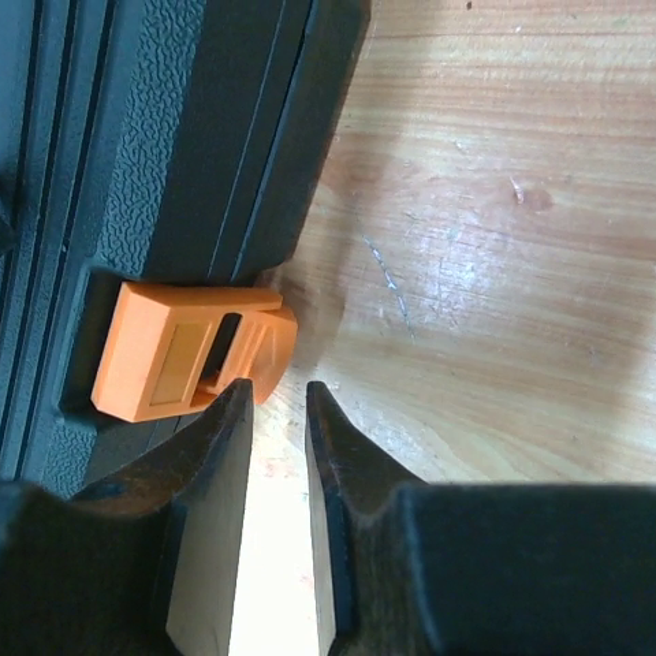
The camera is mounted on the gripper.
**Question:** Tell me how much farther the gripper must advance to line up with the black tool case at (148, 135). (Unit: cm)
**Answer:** 1.6 centimetres

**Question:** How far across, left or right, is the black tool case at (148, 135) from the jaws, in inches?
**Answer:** left 1.0 inches

